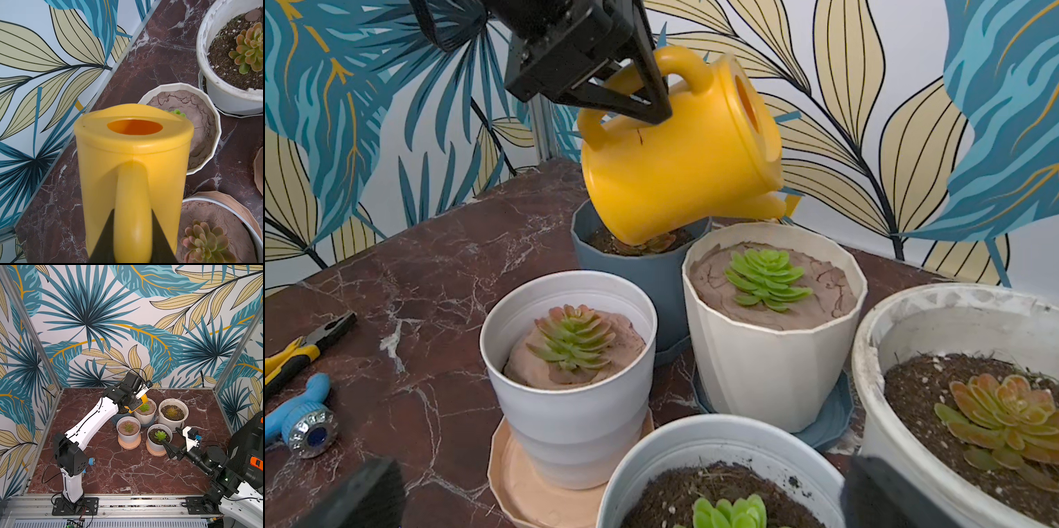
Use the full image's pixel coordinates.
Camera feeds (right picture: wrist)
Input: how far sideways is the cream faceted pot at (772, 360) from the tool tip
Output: 103mm right
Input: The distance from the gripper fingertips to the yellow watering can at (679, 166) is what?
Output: 228mm
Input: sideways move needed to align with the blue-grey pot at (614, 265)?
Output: 8mm left
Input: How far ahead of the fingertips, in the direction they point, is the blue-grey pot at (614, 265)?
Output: 281mm
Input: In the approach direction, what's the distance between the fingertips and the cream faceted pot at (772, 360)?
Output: 185mm
